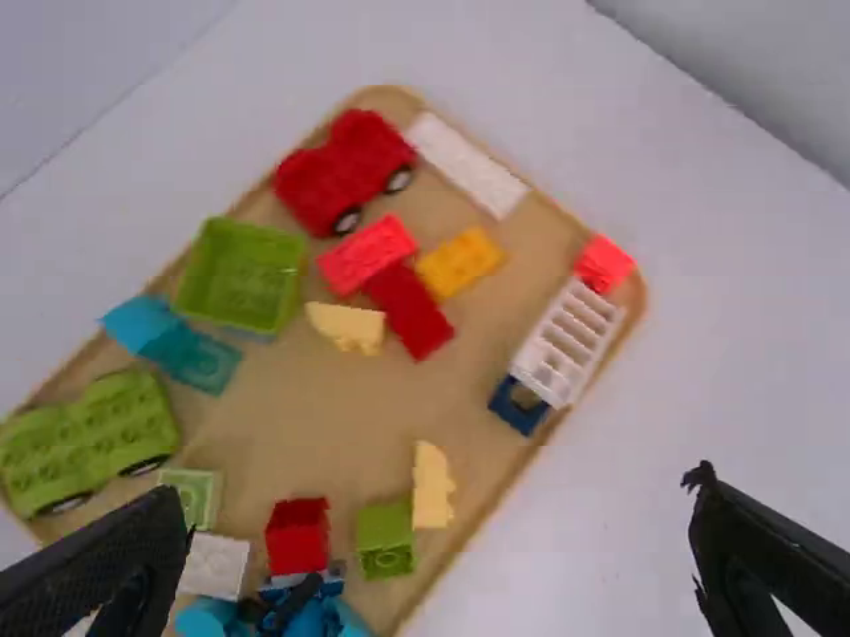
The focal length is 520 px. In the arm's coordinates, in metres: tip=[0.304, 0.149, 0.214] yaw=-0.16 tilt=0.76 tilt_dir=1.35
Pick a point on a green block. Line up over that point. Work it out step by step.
Green block: at (385, 524)
Spot straight below the gripper: (419, 495)
Offset right in the picture ≈ -0.019 m
Offset up in the picture ≈ -0.017 m
Picture right, in the arm's axes = (cos(yaw), sin(yaw)) = (cos(-0.16), sin(-0.16)) = (0.987, -0.159)
Picture up, in the arm's axes = (-sin(yaw), cos(yaw)) = (0.159, 0.987)
Move = offset right × picture right + offset up × picture up = -0.019 × (0.987, -0.159) + (-0.017) × (0.159, 0.987) = (-0.021, -0.014) m
Target = tip + move = (0.304, 0.149) + (-0.021, -0.014) = (0.283, 0.135) m
Distance to move = √((-0.021)² + (-0.014)²) = 0.025 m
Lined up before moving (within 0.02 m)? 0.025 ≥ 0.02, so no
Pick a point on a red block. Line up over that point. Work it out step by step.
Red block: at (396, 291)
Spot straight below the gripper: (419, 495)
Offset right in the picture ≈ -0.014 m
Offset up in the picture ≈ 0.127 m
Picture right, in the arm's axes = (cos(yaw), sin(yaw)) = (cos(-0.16), sin(-0.16)) = (0.987, -0.159)
Picture up, in the arm's axes = (-sin(yaw), cos(yaw)) = (0.159, 0.987)
Move = offset right × picture right + offset up × picture up = -0.014 × (0.987, -0.159) + 0.127 × (0.159, 0.987) = (0.006, 0.128) m
Target = tip + move = (0.304, 0.149) + (0.006, 0.128) = (0.310, 0.277) m
Distance to move = √(0.006² + 0.128²) = 0.128 m
Lined up before moving (within 0.02 m)? 0.128 ≥ 0.02, so no
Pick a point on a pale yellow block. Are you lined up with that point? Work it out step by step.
Pale yellow block: at (355, 328)
Spot straight below the gripper: (419, 495)
Offset right in the picture ≈ -0.039 m
Offset up in the picture ≈ 0.098 m
Picture right, in the arm's axes = (cos(yaw), sin(yaw)) = (cos(-0.16), sin(-0.16)) = (0.987, -0.159)
Picture up, in the arm's axes = (-sin(yaw), cos(yaw)) = (0.159, 0.987)
Move = offset right × picture right + offset up × picture up = -0.039 × (0.987, -0.159) + 0.098 × (0.159, 0.987) = (-0.023, 0.103) m
Target = tip + move = (0.304, 0.149) + (-0.023, 0.103) = (0.281, 0.252) m
Distance to move = √((-0.023)² + 0.103²) = 0.106 m
Lined up (within 0.02 m)? 0.106 ≥ 0.02, so no
